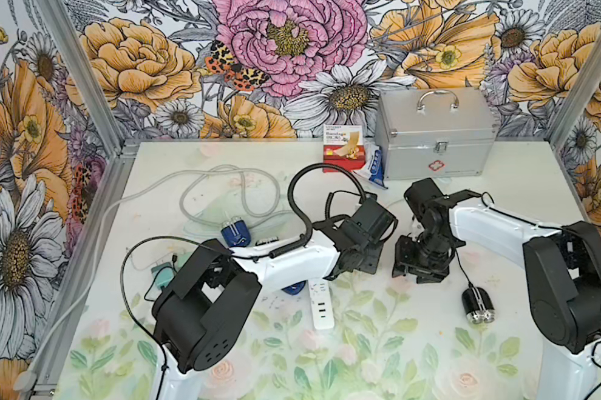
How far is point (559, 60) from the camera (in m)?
1.09
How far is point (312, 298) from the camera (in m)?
0.92
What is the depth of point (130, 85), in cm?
113.9
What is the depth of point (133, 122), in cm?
122.9
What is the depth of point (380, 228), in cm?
76.9
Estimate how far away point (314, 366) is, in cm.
86.4
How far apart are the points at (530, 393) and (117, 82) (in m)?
1.12
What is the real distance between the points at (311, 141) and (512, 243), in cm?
76.5
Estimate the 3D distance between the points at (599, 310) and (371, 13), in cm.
72.4
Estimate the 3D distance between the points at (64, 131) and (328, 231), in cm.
69.9
